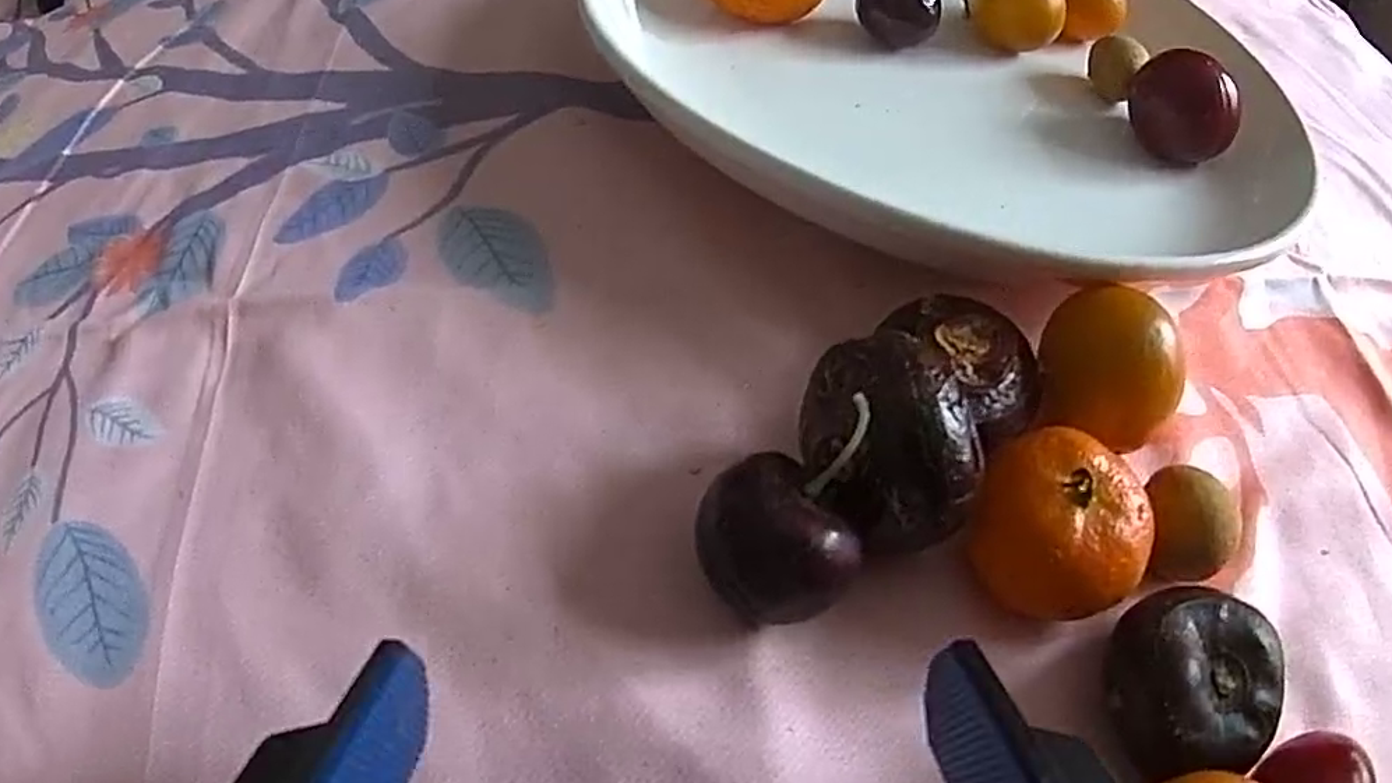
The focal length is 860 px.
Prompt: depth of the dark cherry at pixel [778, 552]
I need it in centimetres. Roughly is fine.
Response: 14 centimetres

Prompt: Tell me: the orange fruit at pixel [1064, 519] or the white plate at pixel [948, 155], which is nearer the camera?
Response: the orange fruit

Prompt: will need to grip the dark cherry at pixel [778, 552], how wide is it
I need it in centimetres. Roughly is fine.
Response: 3 centimetres

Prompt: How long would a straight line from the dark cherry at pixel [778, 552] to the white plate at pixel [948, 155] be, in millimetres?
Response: 153 millimetres

